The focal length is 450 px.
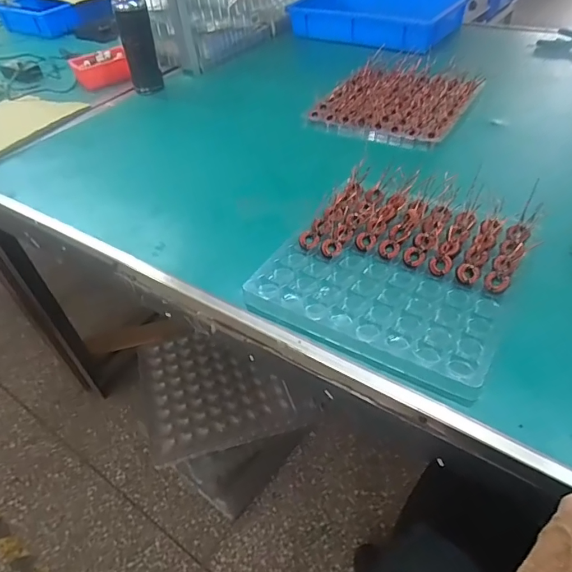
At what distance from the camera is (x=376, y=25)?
109.5 centimetres

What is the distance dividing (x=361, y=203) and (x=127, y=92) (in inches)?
28.87

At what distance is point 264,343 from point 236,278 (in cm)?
10.7

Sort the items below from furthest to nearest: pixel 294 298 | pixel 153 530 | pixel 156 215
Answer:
pixel 153 530 → pixel 156 215 → pixel 294 298

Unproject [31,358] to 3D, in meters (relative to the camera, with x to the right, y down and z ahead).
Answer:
(-0.810, 0.231, 1.420)

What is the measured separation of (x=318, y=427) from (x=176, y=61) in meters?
1.026

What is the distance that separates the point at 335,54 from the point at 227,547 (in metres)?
1.173

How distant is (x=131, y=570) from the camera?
0.989 meters

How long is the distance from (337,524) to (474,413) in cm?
73.0

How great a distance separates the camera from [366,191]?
0.659m

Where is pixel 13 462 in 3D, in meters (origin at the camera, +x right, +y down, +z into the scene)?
(-0.723, 0.467, 1.182)

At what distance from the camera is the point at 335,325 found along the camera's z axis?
0.504m

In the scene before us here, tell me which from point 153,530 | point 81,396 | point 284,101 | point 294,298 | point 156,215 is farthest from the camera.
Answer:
point 81,396

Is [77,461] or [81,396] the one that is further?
[81,396]

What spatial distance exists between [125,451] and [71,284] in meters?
0.489

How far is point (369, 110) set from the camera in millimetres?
853

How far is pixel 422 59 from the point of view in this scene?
96.2 centimetres

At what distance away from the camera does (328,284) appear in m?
0.549

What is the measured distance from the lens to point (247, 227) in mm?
669

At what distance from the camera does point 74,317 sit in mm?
1325

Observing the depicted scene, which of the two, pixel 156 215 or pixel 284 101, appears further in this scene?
pixel 284 101

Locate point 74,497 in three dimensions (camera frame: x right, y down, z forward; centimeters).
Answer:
(-52.3, 52.4, 110.5)

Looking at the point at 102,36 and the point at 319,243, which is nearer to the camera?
the point at 319,243
